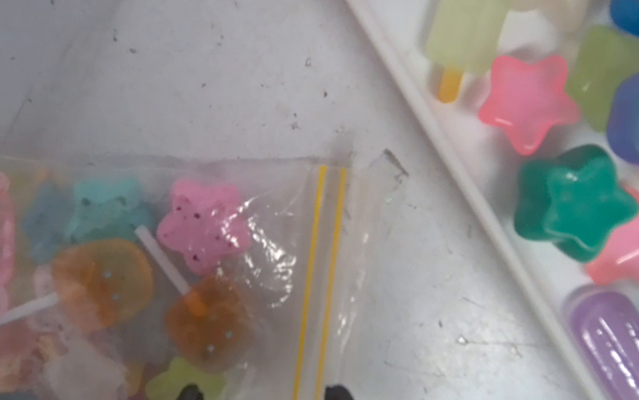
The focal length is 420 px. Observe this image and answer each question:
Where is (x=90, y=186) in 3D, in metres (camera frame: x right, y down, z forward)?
(-0.060, -0.003, 0.103)

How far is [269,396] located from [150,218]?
0.057 metres

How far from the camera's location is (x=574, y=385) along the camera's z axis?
12.0 centimetres

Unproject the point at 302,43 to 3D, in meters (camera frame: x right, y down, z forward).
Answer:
(-0.005, -0.039, 0.109)

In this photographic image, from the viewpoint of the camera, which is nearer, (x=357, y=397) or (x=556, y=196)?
(x=556, y=196)

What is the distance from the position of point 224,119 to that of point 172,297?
0.046 meters

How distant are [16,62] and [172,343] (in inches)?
3.50

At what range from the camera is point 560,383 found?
0.392 ft

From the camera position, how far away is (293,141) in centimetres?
11.3

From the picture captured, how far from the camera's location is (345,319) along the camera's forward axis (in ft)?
0.388

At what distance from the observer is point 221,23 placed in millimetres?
109

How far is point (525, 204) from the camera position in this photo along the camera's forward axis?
0.101 metres

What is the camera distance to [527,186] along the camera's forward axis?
101mm

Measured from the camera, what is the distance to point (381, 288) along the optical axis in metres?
0.117

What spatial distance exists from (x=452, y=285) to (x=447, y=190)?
0.024 meters

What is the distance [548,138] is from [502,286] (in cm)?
3.7

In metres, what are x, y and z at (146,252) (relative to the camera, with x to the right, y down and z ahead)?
(-0.046, 0.013, 0.105)

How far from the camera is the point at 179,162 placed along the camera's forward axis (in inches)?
4.52

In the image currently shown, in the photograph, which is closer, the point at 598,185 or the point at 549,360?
the point at 598,185

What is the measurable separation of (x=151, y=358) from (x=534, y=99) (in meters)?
0.112
